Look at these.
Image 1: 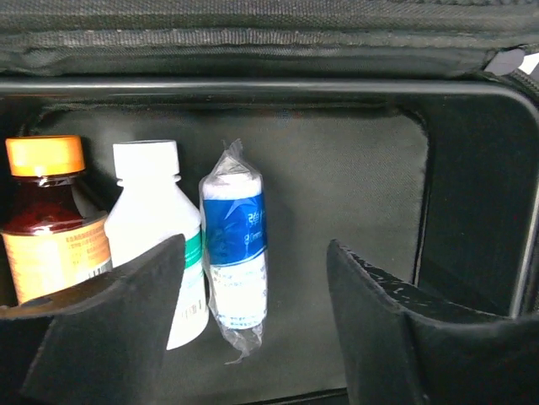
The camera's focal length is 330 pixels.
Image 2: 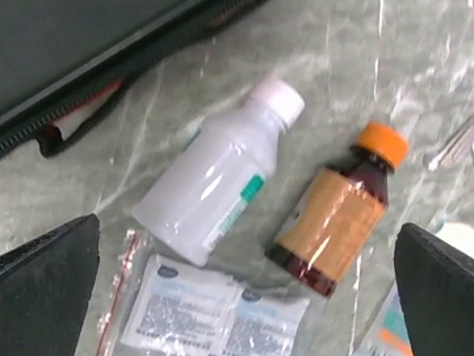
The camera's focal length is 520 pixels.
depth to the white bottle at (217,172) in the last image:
246 millimetres.
